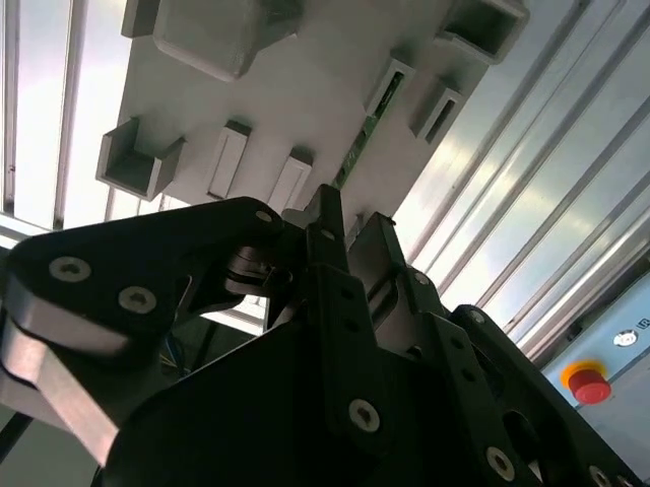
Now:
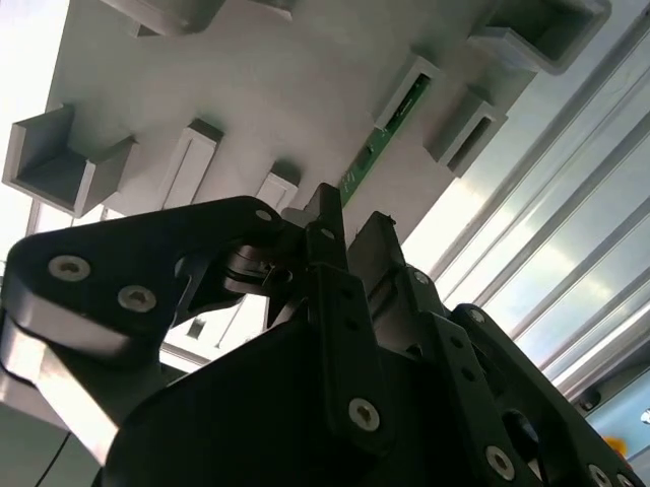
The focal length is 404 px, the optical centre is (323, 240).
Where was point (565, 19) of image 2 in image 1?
[502, 21]
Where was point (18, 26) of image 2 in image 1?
[97, 63]
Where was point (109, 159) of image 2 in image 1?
[168, 156]
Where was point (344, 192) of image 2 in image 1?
[348, 167]
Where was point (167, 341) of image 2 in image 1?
hidden
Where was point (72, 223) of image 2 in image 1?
[140, 208]
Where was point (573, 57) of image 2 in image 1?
[506, 51]
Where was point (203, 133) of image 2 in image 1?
[236, 130]
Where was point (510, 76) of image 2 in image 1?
[471, 65]
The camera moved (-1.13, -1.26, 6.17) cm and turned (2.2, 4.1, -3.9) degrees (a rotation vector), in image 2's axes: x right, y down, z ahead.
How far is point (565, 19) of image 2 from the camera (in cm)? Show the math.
Same point in image 1: (502, 21)
Lens distortion: small
Corrected for the turn = (502, 21) rotated by (-2.2, -4.1, 3.9) degrees = (479, 58)
Disparity in x = 479 − 565 = -86 px
Pixels from centre = 479 − 323 = 156 px
Depth = (focal length × move right − pixels from centre × move ahead) / disparity = (404 × (-1.13) − 156 × 6.17) / (-86) = (-456.52 − 962.52) / (-86) = -1419.04 / (-86) = 16.5 cm
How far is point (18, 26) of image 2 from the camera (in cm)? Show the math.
Same point in image 1: (97, 63)
Lens distortion: small
Corrected for the turn = (97, 63) rotated by (-2.2, -4.1, 3.9) degrees = (74, 58)
Disparity in x = 74 − 18 = 56 px
Pixels from centre = 74 − 323 = -249 px
Depth = (focal length × move right − pixels from centre × move ahead) / disparity = (404 × (-1.13) − (-249) × 6.17) / 56 = (-456.52 − (-1536.33)) / 56 = 1079.81 / 56 = 19.3 cm
